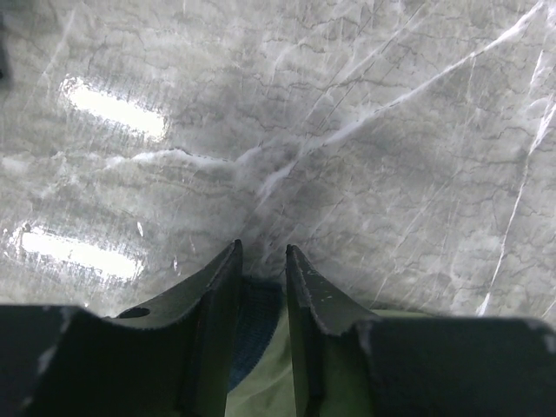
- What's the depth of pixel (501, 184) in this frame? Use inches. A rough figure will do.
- 7 in.
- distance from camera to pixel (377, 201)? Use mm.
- Maybe 163 mm.
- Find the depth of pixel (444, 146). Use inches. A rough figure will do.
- Approximately 6 in.
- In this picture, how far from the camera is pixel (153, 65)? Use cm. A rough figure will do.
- Pixel (153, 65) sits about 13 cm away.
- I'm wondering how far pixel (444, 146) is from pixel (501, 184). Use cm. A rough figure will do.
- I get 4 cm.
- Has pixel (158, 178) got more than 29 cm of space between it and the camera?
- No
